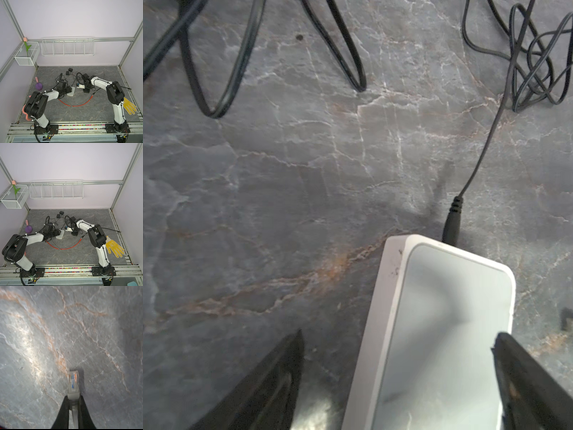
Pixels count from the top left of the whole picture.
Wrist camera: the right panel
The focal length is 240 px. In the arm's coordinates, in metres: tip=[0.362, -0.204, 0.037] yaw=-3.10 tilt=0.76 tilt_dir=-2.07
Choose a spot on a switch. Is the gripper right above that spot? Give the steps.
Switch: pixel (438, 321)
Spot straight below the gripper: (387, 349)
Gap right in the picture ≈ 0.023 m
Gap up in the picture ≈ 0.008 m
Picture right, in the arm's axes = (cos(yaw), sin(yaw)) = (cos(-3.10), sin(-3.10)) = (-0.999, -0.042)
Picture up, in the arm's axes = (-sin(yaw), cos(yaw)) = (0.042, -0.999)
Move = gap right * picture right + gap up * picture up = 0.023 * (-0.999, -0.042) + 0.008 * (0.042, -0.999) = (-0.023, -0.009) m
Target = tip + move = (0.362, -0.204) + (-0.023, -0.009) = (0.339, -0.213) m
Length of the move = sqrt((-0.023)^2 + (-0.009)^2) = 0.025 m
Lined up (within 0.02 m)? 0.025 >= 0.02, so no
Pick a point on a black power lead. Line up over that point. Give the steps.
Black power lead: pixel (452, 220)
Spot straight below the gripper: (387, 349)
Gap right in the picture ≈ 0.038 m
Gap up in the picture ≈ 0.051 m
Picture right, in the arm's axes = (cos(yaw), sin(yaw)) = (cos(-3.10), sin(-3.10)) = (-0.999, -0.042)
Picture up, in the arm's axes = (-sin(yaw), cos(yaw)) = (0.042, -0.999)
Move = gap right * picture right + gap up * picture up = 0.038 * (-0.999, -0.042) + 0.051 * (0.042, -0.999) = (-0.036, -0.053) m
Target = tip + move = (0.362, -0.204) + (-0.036, -0.053) = (0.326, -0.257) m
Length of the move = sqrt((-0.036)^2 + (-0.053)^2) = 0.064 m
Already lined up (within 0.02 m)? 0.064 >= 0.02, so no
